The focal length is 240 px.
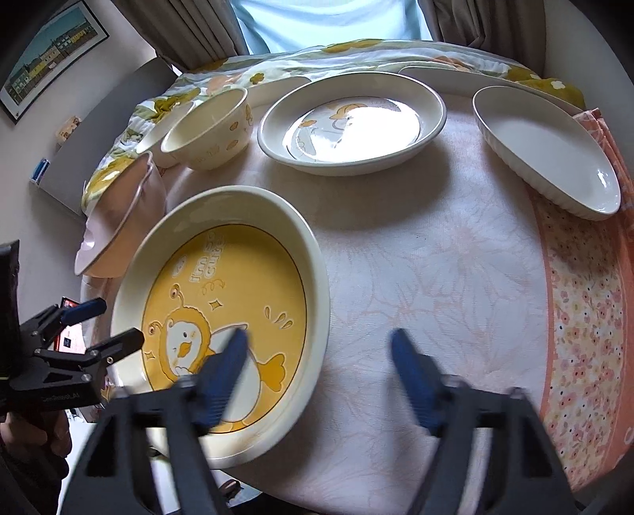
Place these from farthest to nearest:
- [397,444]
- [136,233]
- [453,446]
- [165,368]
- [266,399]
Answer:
[136,233], [165,368], [266,399], [397,444], [453,446]

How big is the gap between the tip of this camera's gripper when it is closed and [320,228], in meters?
0.07

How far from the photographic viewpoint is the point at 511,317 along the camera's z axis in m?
0.10

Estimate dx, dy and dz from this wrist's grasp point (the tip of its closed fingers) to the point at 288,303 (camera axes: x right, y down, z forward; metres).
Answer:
(-0.017, -0.017, 0.005)

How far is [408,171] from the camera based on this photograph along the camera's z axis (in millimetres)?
158

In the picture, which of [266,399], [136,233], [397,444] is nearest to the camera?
[397,444]

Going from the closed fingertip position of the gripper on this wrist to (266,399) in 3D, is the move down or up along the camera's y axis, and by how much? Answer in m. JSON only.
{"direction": "down", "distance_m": 0.035}

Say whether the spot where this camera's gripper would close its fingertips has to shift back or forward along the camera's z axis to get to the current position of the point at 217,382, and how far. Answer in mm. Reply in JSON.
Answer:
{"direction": "back", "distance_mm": 56}

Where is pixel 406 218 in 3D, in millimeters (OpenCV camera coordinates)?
(56, -32, 143)

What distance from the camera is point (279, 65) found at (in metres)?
0.66

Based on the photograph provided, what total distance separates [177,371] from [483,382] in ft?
0.61

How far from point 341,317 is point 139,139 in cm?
106.5

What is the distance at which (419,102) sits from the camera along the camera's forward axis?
17.4 centimetres

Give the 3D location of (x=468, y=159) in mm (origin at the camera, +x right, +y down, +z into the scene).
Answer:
(118, -86, 148)

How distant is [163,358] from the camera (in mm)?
142

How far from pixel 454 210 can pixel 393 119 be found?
114 millimetres

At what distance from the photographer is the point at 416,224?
139mm

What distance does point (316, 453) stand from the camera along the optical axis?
0.328ft

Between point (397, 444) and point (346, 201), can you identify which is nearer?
point (397, 444)

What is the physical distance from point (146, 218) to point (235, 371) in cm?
18.0

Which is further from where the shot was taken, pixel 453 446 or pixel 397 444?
pixel 397 444

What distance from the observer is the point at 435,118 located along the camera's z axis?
0.16 m

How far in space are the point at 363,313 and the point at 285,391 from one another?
0.194ft

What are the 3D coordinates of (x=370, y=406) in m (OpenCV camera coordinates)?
(0.027, 0.069, 0.105)

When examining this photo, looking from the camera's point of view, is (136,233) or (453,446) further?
(136,233)

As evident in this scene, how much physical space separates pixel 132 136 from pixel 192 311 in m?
1.02

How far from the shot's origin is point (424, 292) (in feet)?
0.40
